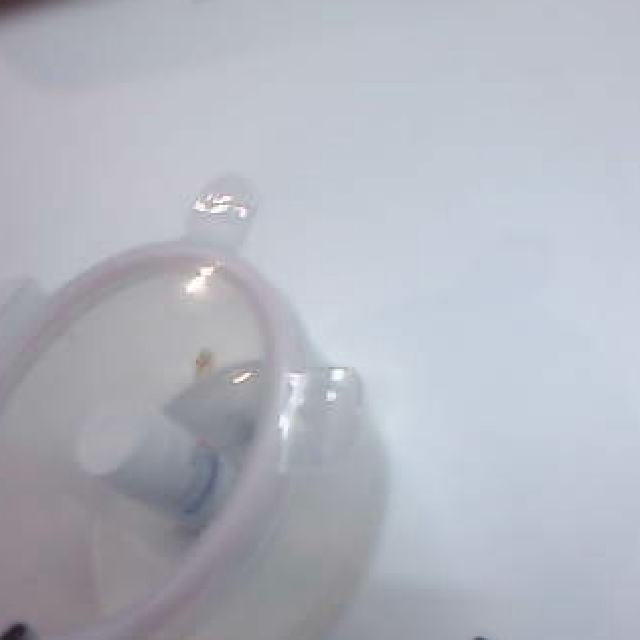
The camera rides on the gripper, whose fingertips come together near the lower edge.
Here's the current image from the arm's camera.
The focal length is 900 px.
Measured against the claw, the lid near (68, 409) lies left.
The lateral offset of the bottle near (186, 469) from the gripper fingertips is 5.1 cm to the left.
The distance from the camera to the lid near (68, 409) comes out to 36.4 cm.
The camera is separated from the bottle near (186, 469) by 34.4 cm.
